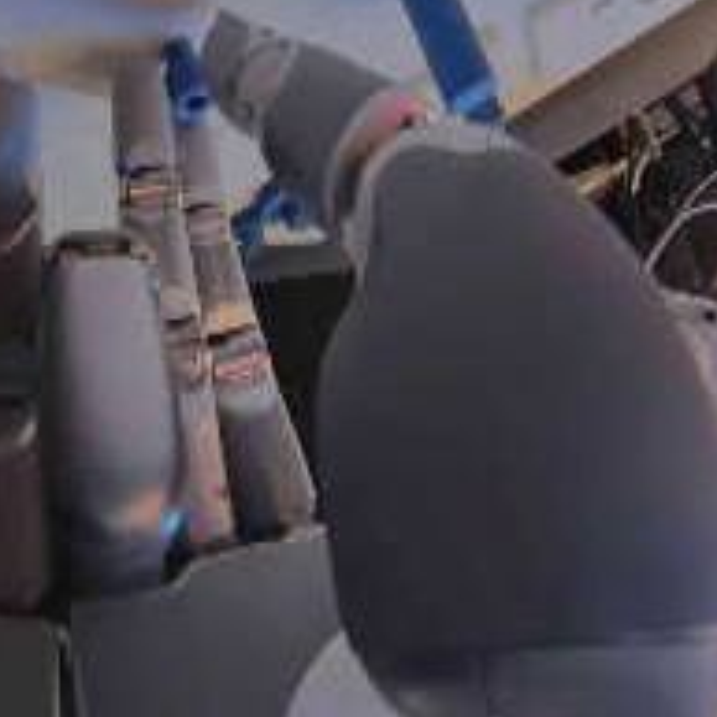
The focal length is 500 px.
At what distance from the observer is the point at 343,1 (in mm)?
145

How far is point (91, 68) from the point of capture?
11.9 cm

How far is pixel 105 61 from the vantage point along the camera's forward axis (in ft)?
0.392

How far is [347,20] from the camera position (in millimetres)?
155

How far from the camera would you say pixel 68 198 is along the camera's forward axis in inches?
6.82

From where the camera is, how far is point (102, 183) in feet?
0.579

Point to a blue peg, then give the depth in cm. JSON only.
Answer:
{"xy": [443, 39], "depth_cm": 12.2}

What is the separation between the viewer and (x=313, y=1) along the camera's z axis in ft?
0.455
